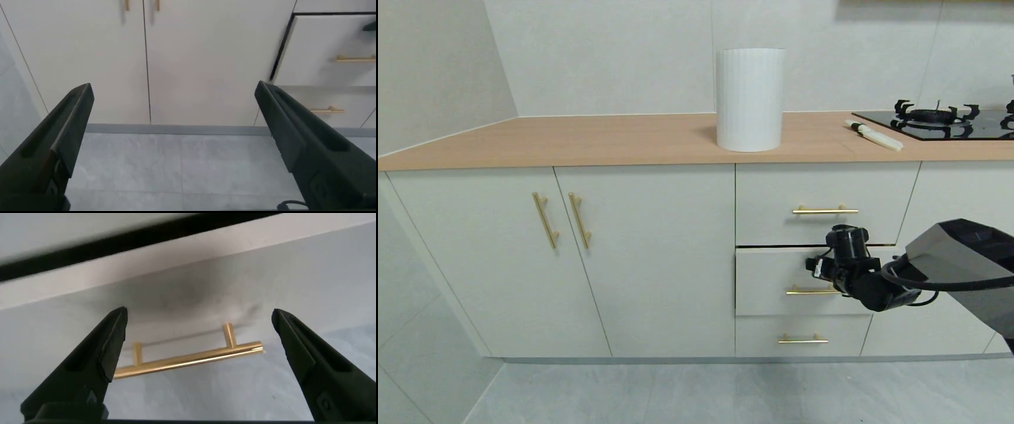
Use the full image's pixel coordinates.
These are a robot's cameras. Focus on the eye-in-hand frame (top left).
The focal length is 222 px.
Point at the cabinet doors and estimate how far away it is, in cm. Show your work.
Position in the image: (213, 49)
Edges: (147, 50), (277, 50)
Size in the image = 277 − 147 = 130 px
Actual size ≈ 39.8 cm
Depth = focal length × actual size / size in the image = 222 × 39.8 / 130 = 68.0 cm
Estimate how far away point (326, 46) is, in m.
0.67
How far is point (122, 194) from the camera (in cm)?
80.1
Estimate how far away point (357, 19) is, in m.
0.61
